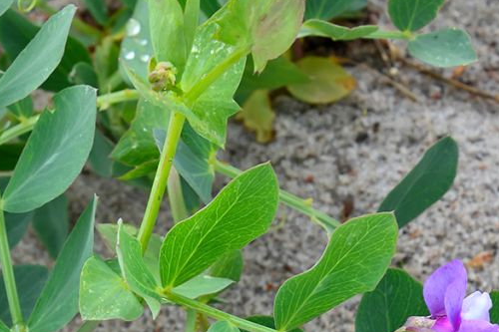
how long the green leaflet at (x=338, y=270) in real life Around 3.7cm long.
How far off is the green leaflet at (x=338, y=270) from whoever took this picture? Depth: 44.8cm.
